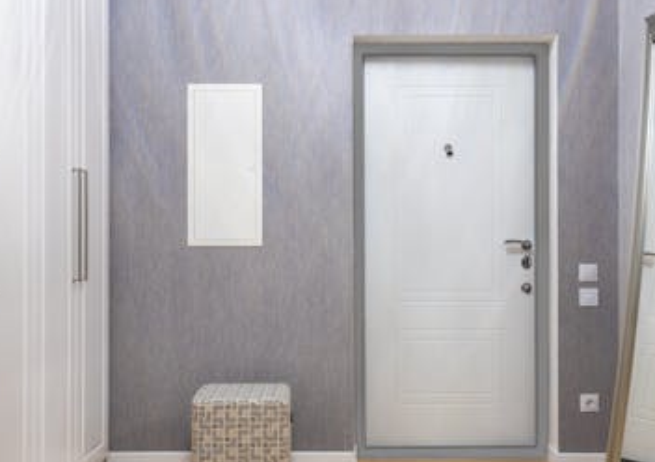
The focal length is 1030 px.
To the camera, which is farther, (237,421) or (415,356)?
(415,356)

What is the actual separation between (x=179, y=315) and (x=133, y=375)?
0.35 metres

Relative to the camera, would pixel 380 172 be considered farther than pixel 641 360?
Yes

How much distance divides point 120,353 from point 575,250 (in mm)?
2131

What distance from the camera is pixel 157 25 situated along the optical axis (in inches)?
185

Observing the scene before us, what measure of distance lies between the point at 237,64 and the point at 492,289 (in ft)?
5.28

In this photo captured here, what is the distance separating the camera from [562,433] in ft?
15.6

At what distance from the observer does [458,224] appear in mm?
4948

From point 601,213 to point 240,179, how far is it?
1652mm

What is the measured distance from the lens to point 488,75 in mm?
4944

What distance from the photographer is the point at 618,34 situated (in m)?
4.74

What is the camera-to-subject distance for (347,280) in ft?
15.4

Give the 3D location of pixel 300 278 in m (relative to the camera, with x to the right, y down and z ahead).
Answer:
(-0.12, 0.22, 4.70)

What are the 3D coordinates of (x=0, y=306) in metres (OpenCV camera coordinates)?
(-1.05, 0.24, 3.26)

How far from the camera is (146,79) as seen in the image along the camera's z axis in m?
4.69

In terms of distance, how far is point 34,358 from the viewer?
3.60 metres

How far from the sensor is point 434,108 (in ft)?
16.2

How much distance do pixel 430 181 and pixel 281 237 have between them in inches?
31.0

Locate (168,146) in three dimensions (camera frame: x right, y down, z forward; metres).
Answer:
(-0.73, -0.39, 4.70)

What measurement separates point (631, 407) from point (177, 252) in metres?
2.08
